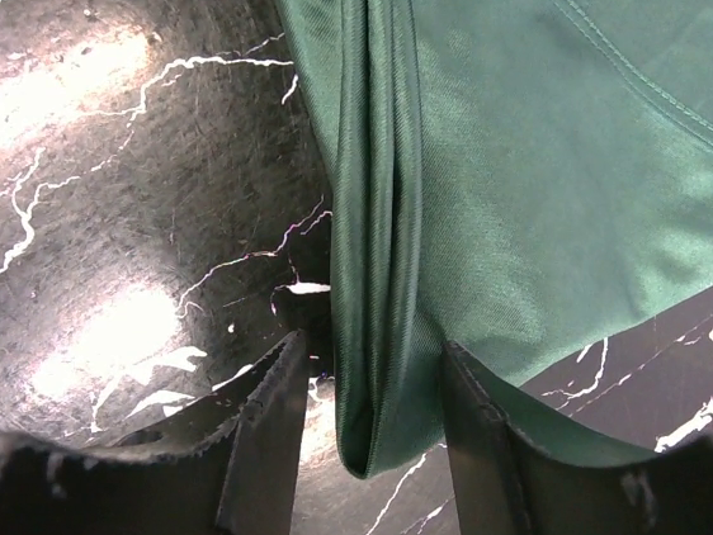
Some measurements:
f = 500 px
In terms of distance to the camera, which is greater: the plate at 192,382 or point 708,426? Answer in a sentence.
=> I can't answer that: there isn't a plate in the photo.
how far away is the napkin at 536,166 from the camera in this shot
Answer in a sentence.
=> In camera coordinates, the napkin at 536,166 has a depth of 16.3 cm.
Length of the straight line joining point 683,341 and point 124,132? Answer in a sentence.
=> The distance separating point 683,341 and point 124,132 is roughly 21.8 cm.
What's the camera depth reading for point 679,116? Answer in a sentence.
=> The image puts point 679,116 at a depth of 17.8 cm.
